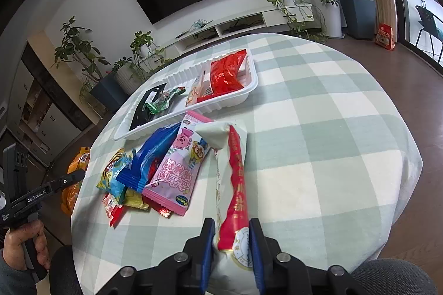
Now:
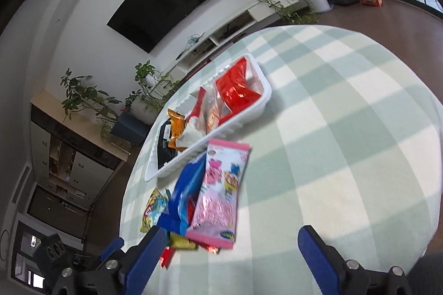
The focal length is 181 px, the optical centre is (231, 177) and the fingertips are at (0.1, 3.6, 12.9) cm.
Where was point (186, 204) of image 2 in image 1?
[150, 162]
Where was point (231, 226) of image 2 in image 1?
[187, 193]
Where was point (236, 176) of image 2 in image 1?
[203, 149]
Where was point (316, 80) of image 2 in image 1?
[301, 87]
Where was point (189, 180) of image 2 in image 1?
[159, 142]
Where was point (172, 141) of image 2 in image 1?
[153, 106]
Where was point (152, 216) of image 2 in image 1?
[113, 171]
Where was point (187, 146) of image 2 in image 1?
[164, 113]
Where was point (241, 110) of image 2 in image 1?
[222, 94]
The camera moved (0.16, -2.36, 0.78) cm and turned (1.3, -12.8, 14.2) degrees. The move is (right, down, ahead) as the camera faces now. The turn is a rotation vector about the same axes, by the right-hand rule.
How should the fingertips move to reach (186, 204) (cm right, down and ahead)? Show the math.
In image 1: (150, 162)
Lens distortion: small
With the camera's turn undone = (150, 162) rotated by (-1.3, 12.8, -14.2) degrees = (194, 181)
Parallax in y = 181 - 204 = -23 px
Pixels from centre = 181 - 177 = 4 px
Depth = (focal length × move down - pixels from centre × move ahead) / parallax = (181 × (-2.36) - 4 × 0.78) / (-23) = (-427.16 - 3.12) / (-23) = -430.28 / (-23) = 18.7 cm
Right of the camera = (x - centre x) × depth / focal length = (186 - 231) × 18.7 / 181 = -4.6 cm
Down from the camera = (y - centre y) × depth / focal length = (204 - 177) × 18.7 / 181 = 2.8 cm
From the fingertips = (right, down, depth) - fingertips = (-4.6, 2.8, 18.7) - (0.1, 3.6, 12.9) = (-4.7, -0.8, 5.8) cm
Between the fingers? no
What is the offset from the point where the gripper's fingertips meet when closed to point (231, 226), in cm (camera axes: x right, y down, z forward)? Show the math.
In image 1: (187, 193)
Lens distortion: small
With the camera's turn undone = (187, 193) rotated by (-1.3, 12.8, -14.2) degrees = (233, 202)
Parallax in y = 202 - 226 = -24 px
Pixels from centre = 202 - 177 = 25 px
Depth = (focal length × move down - pixels from centre × move ahead) / parallax = (181 × (-2.36) - 25 × 0.78) / (-24) = (-427.16 - 19.5) / (-24) = -446.66 / (-24) = 18.6 cm
Right of the camera = (x - centre x) × depth / focal length = (231 - 231) × 18.6 / 181 = 0.0 cm
Down from the camera = (y - centre y) × depth / focal length = (226 - 177) × 18.6 / 181 = 5.0 cm
From the fingertips = (right, down, depth) - fingertips = (0.0, 5.0, 18.6) - (0.1, 3.6, 12.9) = (-0.1, 1.4, 5.7) cm
Between the fingers? no
